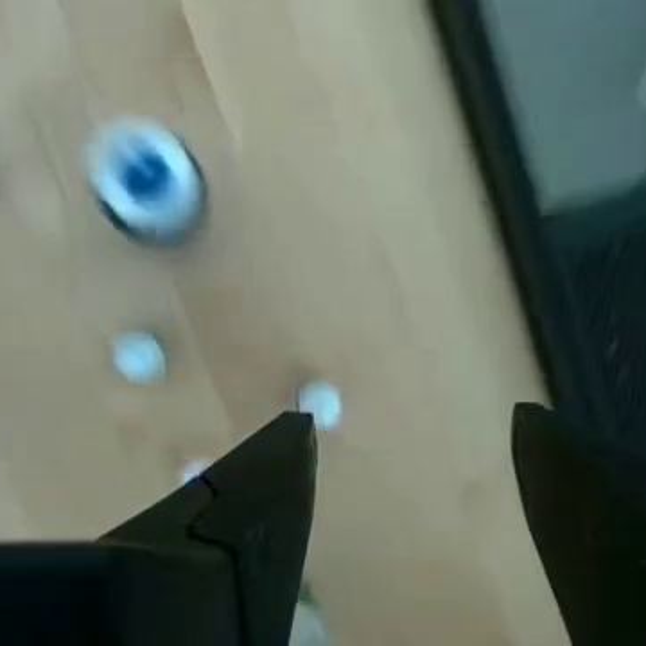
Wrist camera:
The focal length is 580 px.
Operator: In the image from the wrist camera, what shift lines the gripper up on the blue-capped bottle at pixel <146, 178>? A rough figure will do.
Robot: 80 mm left, 33 mm up
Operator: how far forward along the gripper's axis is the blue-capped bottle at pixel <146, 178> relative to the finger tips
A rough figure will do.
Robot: 100 mm
